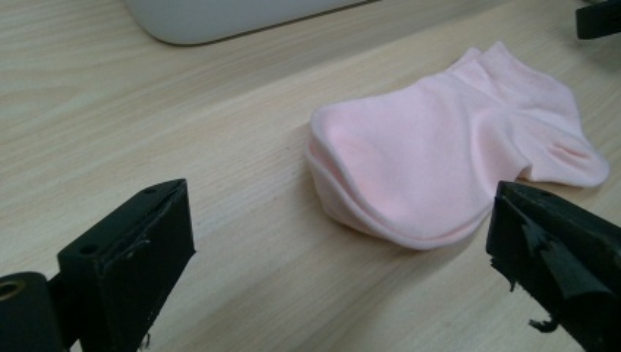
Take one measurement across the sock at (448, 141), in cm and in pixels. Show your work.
Real span ≈ 8.5 cm
Edges: (423, 78), (480, 223)
Apparent span = √((480 − 423)² + (223 − 78)²) = 156 px
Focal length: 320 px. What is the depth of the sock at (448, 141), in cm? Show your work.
Depth = focal length × real span / apparent span = 320 × 8.5 / 156 = 17.4 cm
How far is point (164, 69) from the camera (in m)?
0.175
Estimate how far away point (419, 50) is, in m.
0.218
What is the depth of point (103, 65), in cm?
17.0
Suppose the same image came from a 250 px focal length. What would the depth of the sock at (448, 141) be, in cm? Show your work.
Depth = focal length × real span / apparent span = 250 × 8.5 / 156 = 13.6 cm
